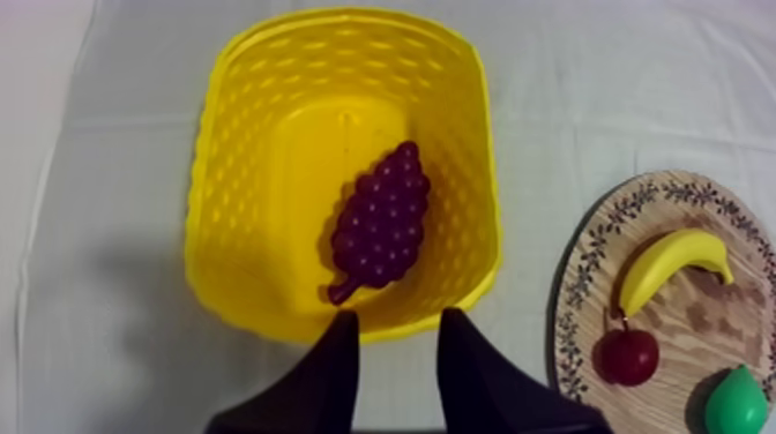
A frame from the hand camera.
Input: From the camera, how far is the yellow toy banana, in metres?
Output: 0.343 m
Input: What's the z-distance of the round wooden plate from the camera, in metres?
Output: 0.361 m
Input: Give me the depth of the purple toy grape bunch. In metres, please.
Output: 0.332 m
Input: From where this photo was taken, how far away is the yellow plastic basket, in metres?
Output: 0.392 m
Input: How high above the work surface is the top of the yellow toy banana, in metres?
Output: 0.039 m
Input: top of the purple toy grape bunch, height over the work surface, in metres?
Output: 0.047 m
